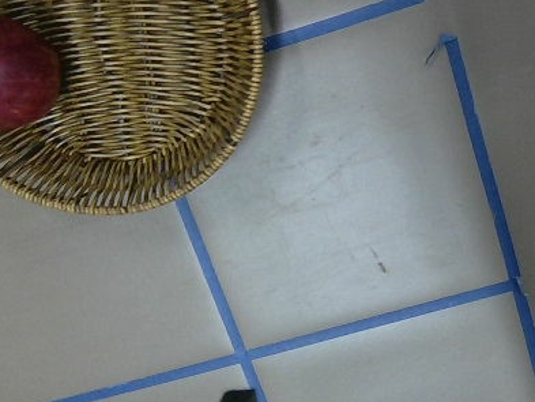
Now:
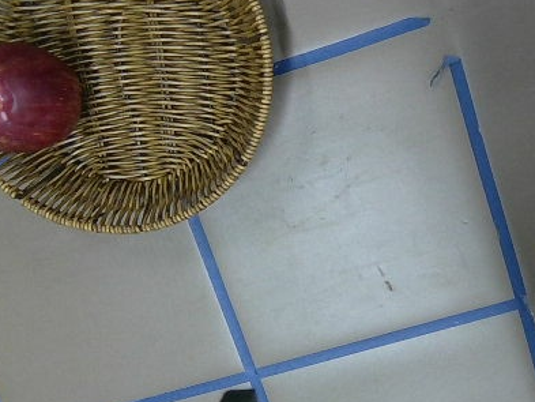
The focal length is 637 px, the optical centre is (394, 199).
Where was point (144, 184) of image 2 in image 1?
[129, 163]
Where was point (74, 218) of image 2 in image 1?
[55, 199]
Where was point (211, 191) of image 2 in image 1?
[200, 171]
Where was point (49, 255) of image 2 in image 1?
[29, 237]
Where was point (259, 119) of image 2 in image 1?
[249, 97]
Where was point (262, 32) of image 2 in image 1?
[251, 6]
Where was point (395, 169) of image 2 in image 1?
[388, 150]
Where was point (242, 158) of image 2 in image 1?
[232, 138]
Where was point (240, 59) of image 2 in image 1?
[227, 34]
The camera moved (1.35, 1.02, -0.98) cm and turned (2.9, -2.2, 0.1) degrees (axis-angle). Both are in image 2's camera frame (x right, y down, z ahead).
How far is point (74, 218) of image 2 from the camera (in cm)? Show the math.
Match in image 1: (55, 199)
Lens distortion: small
Corrected for the turn = (55, 199) rotated by (-2.9, 2.2, -0.1) degrees = (85, 232)
Parallax in y = 232 − 218 = 14 px
Pixels from centre = 232 − 199 = 33 px
Depth = (focal length × move down − pixels from centre × move ahead) ÷ parallax = (637 × 1.02 − 33 × (-0.98)) ÷ 14 = (649.74 − (-32.34)) ÷ 14 = 682.08 ÷ 14 = 48.7 cm
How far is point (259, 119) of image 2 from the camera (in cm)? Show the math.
Match in image 1: (249, 97)
Lens distortion: small
Corrected for the turn = (249, 97) rotated by (-2.9, 2.2, -0.1) degrees = (275, 131)
Parallax in x = 275 − 259 = 16 px
Pixels from centre = 275 − 394 = -119 px
Depth = (focal length × move right − pixels from centre × move ahead) ÷ parallax = (637 × 1.35 − (-119) × (-0.98)) ÷ 16 = (859.95 − 116.62) ÷ 16 = 743.33 ÷ 16 = 46.5 cm
